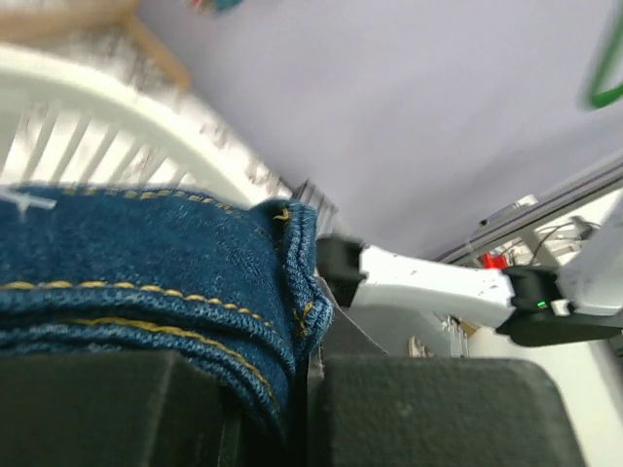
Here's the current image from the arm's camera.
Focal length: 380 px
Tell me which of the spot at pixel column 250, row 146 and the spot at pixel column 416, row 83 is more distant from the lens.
the spot at pixel column 250, row 146
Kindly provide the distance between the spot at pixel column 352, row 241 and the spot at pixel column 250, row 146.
355 millimeters
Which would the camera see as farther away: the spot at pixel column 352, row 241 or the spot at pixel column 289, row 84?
the spot at pixel column 289, row 84
